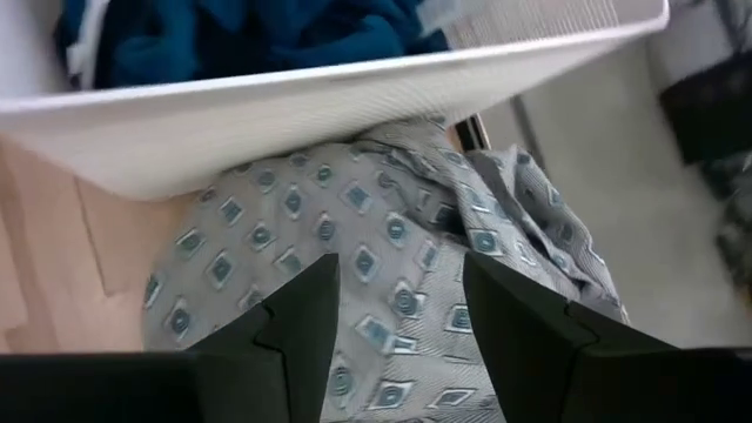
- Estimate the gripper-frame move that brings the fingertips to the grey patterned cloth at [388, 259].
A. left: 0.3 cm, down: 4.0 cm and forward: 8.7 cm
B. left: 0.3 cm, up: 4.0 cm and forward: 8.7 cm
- A
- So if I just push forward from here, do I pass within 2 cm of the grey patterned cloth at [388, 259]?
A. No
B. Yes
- A
